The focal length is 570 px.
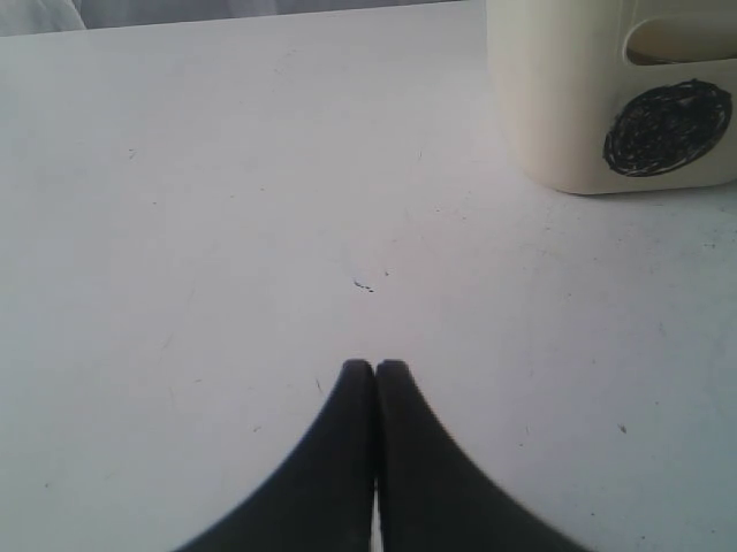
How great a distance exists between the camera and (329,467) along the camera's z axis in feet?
0.253

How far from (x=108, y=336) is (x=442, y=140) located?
0.872 feet

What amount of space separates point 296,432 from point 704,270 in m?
0.233

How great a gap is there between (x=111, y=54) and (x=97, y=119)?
0.500 feet

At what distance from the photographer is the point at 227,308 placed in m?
0.319

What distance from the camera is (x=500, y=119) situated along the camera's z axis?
445 millimetres

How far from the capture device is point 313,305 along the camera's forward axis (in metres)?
0.315

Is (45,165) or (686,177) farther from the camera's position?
(45,165)

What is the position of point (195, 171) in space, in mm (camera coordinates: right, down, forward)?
(-130, -59, 429)

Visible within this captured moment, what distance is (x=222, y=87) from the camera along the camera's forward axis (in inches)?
21.00

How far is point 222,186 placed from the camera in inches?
16.20

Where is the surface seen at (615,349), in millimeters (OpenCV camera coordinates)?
(120, 48, 277)

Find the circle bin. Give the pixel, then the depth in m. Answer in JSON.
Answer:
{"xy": [610, 93], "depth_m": 0.304}

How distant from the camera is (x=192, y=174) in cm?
42.8

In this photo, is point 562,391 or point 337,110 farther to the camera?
point 337,110

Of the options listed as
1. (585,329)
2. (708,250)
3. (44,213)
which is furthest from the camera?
(44,213)

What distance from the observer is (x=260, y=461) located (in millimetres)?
247

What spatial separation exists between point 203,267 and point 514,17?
24.3 cm
